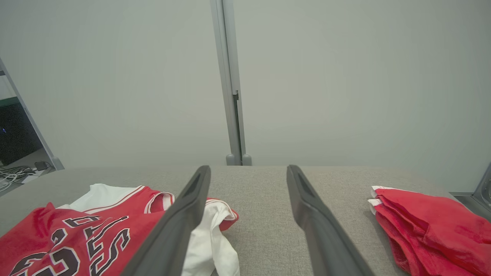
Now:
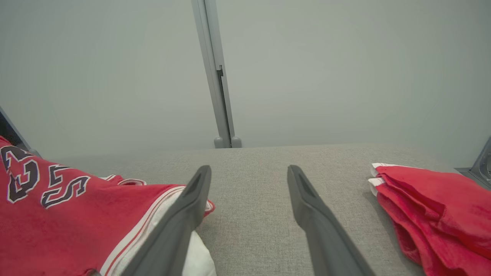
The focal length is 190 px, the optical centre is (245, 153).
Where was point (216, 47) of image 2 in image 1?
[233, 74]
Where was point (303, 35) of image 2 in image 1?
[312, 67]
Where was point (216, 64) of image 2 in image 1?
[232, 88]
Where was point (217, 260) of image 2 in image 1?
[238, 263]
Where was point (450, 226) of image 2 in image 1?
[433, 241]
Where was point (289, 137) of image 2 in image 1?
[297, 156]
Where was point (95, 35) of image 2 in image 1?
[127, 60]
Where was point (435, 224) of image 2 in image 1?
[422, 239]
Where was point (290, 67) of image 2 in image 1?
[299, 94]
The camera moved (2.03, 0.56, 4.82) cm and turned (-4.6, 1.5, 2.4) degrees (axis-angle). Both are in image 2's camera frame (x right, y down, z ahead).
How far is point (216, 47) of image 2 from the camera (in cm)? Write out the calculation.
In image 1: (233, 74)
Lens distortion: small
Without the rotation = (233, 74) rotated by (4.6, -1.5, -2.4) degrees = (224, 56)
Disparity in y = 56 - 47 = 9 px, too small to triangulate
Depth ≈ 58.4 cm
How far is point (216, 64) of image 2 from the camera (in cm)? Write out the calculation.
In image 1: (232, 88)
Lens distortion: small
Without the rotation = (232, 88) rotated by (4.6, -1.5, -2.4) degrees = (223, 71)
Disparity in x = 223 - 216 = 7 px, too small to triangulate
Depth ≈ 61.6 cm
